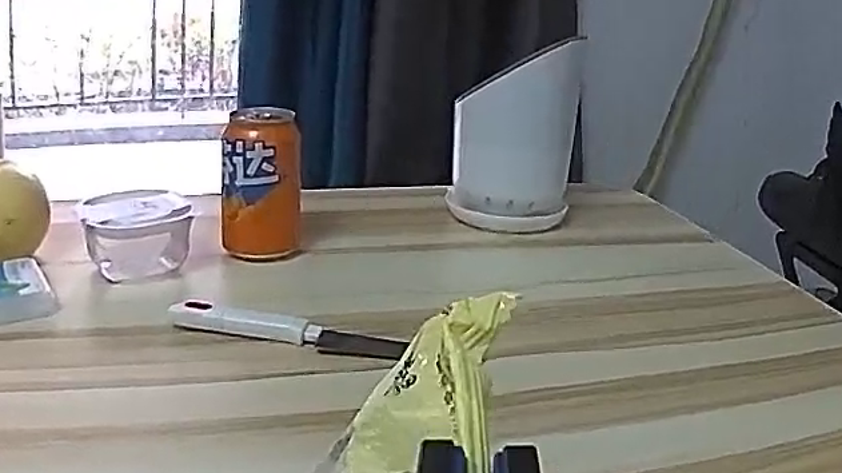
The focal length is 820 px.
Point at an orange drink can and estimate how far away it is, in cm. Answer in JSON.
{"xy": [259, 183], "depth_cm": 59.8}
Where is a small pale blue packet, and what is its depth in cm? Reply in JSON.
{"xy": [16, 289], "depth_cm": 49.3}
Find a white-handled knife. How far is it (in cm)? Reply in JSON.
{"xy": [287, 328], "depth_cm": 50.0}
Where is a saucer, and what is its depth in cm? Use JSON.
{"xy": [509, 221], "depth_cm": 72.7}
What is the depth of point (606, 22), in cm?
156.4
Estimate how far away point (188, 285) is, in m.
0.568
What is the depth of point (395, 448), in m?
0.144
